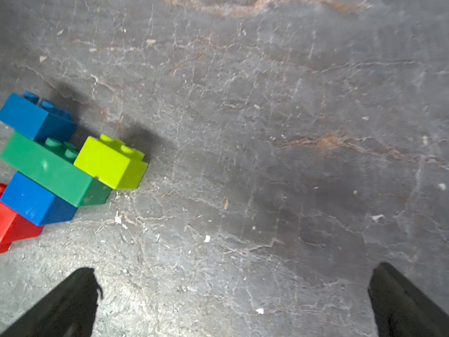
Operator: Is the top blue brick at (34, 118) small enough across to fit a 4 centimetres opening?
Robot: Yes
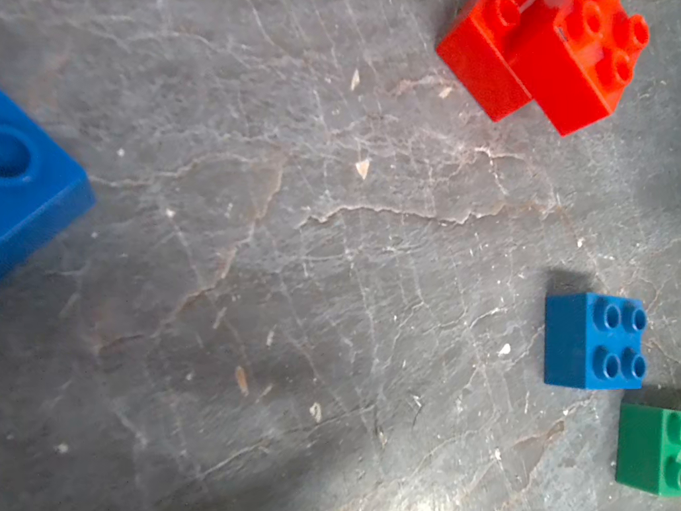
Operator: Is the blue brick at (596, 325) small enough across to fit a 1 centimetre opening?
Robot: No
